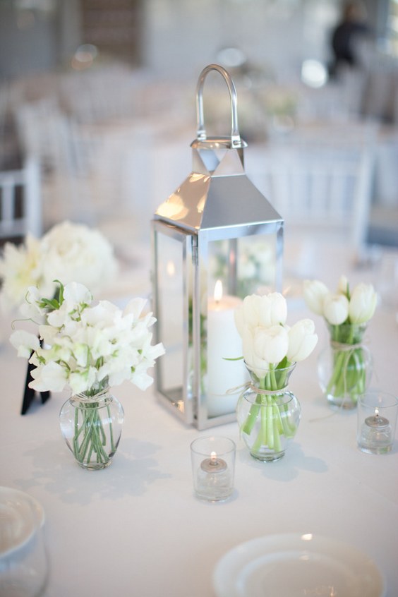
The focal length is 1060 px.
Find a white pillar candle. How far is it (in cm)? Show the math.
Location: (220, 351)
Edge pixels: (220, 282), (223, 413)
Span in the image = sqrt((223 - 220)^2 + (413 - 282)^2) = 131 px
True span ≈ 15.0 cm
Distance from the camera = focal length * true span / span in the image = 1060 * 15.0 / 131 = 121.4 cm
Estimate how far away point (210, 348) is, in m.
1.207
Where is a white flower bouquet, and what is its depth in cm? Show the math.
Location: (87, 354)
Edge pixels: (67, 285), (113, 451)
Span in the image = sqrt((113 - 67)^2 + (451 - 285)^2) = 172 px
True span ≈ 17.3 cm
Distance from the camera = focal length * true span / span in the image = 1060 * 17.3 / 172 = 106.6 cm
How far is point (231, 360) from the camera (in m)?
1.212
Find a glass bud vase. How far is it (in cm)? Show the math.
Location: (268, 413)
Edge pixels: (266, 461), (269, 369)
Span in the image = sqrt((269 - 266)^2 + (461 - 369)^2) = 92 px
True span ≈ 9.6 cm
Distance from the camera = focal length * true span / span in the image = 1060 * 9.6 / 92 = 110.6 cm
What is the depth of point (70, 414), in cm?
110.7
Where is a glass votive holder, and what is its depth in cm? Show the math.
Location: (213, 467)
Edge pixels: (212, 435), (214, 501)
Span in the image = sqrt((214 - 212)^2 + (501 - 435)^2) = 66 px
True span ≈ 6.6 cm
Distance from the camera = focal length * true span / span in the image = 1060 * 6.6 / 66 = 106.0 cm
